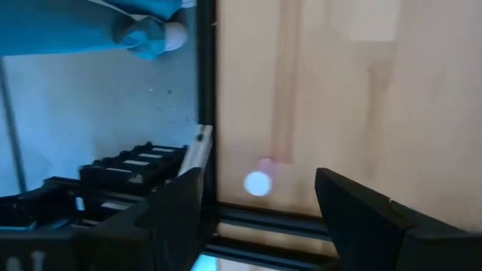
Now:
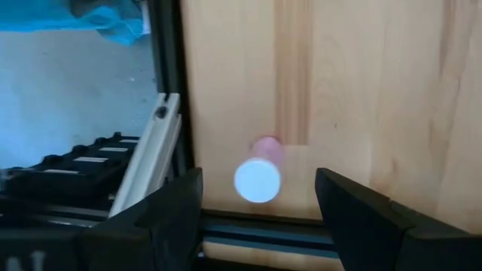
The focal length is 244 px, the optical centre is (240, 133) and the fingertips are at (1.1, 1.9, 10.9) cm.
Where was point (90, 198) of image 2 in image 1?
[141, 189]
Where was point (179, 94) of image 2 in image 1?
[212, 126]
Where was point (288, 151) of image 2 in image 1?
[278, 167]
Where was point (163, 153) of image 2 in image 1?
[201, 164]
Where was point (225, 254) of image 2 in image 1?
[233, 233]
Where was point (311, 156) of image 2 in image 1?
[292, 171]
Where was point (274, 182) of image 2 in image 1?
[268, 187]
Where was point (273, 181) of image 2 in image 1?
[268, 186]
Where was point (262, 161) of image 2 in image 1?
[261, 173]
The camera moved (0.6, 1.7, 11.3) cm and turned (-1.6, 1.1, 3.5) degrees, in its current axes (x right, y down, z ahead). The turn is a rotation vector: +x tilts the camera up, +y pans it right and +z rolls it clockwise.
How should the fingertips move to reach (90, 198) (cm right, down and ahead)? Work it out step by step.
Same point in image 1: (141, 189)
Lens distortion: small
Corrected for the turn = (141, 189) rotated by (1.6, -1.1, -3.5) degrees = (140, 188)
Disparity in x = 140 - 90 = 50 px
Pixels from centre = 140 - 240 = -100 px
Depth = (focal length * move right - pixels from centre * move ahead) / disparity = (244 * 0.6 - (-100) * 11.3) / 50 = (146.4 - (-1130)) / 50 = 1276.4 / 50 = 25.5 cm
Right of the camera: about -15.8 cm
Down from the camera: about 6.9 cm
From the fingertips = (right, down, depth) - fingertips = (-15.8, 6.9, 25.5) - (1.1, 1.9, 10.9) = (-16.9, 5.0, 14.6) cm
Is that point where the fingertips would close? no
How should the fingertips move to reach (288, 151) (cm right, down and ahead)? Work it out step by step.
Same point in image 1: (278, 167)
Lens distortion: small
Corrected for the turn = (278, 167) rotated by (1.6, -1.1, -3.5) degrees = (275, 158)
Disparity in x = 275 - 288 = -13 px
Pixels from centre = 275 - 240 = 35 px
Depth = (focal length * move right - pixels from centre * move ahead) / disparity = (244 * 0.6 - 35 * 11.3) / (-13) = (146.4 - 395.5) / (-13) = -249.1 / (-13) = 19.2 cm
Right of the camera = (x - centre x) * depth / focal length = (288 - 240) * 19.2 / 244 = 3.8 cm
Down from the camera = (y - centre y) * depth / focal length = (151 - 133) * 19.2 / 244 = 1.4 cm
From the fingertips = (right, down, depth) - fingertips = (3.8, 1.4, 19.2) - (1.1, 1.9, 10.9) = (2.7, -0.5, 8.3) cm
Is that point where the fingertips would close? no
